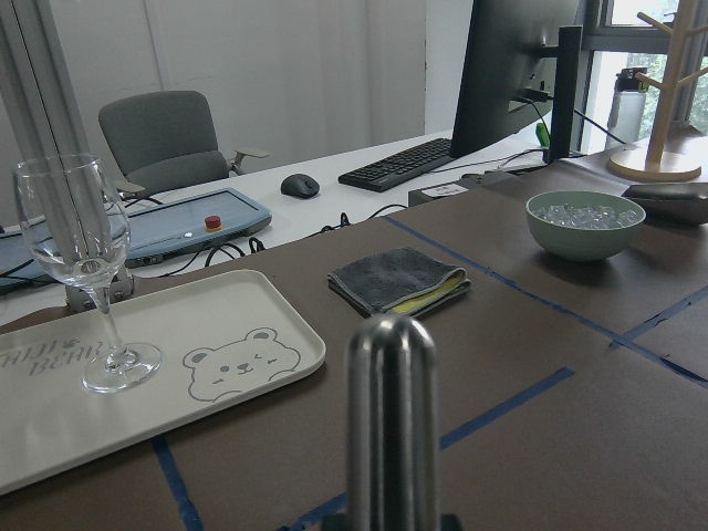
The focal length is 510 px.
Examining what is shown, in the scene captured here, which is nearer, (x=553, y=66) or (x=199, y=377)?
(x=199, y=377)

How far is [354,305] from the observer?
0.557m

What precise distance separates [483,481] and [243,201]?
2.894 ft

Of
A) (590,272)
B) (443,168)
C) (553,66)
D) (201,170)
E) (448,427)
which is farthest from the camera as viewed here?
(201,170)

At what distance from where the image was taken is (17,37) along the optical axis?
1.523ft

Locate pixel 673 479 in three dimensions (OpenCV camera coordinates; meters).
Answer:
(0.213, 0.141, 0.343)

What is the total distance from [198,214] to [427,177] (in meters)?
0.561

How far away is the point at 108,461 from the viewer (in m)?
0.383

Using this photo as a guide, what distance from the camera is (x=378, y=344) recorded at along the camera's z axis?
11.0 centimetres

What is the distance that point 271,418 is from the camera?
0.414 metres

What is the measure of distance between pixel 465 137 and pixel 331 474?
0.701 m

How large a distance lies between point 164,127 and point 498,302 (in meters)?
1.863

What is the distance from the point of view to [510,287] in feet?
1.905

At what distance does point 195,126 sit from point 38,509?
78.54 inches

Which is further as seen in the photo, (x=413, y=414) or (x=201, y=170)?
(x=201, y=170)

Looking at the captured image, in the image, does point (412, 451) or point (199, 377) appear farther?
point (199, 377)

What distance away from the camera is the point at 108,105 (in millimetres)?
1936

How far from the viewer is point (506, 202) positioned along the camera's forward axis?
2.667ft

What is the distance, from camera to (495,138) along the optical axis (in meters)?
1.016

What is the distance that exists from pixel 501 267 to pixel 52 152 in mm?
505

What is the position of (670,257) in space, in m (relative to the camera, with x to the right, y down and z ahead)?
(0.383, -0.014, 0.622)

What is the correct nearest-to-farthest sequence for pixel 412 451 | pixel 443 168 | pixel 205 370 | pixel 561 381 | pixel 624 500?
pixel 412 451 → pixel 624 500 → pixel 561 381 → pixel 205 370 → pixel 443 168

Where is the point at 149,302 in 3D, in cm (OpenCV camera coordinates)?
(-23.2, 3.9, 58.4)
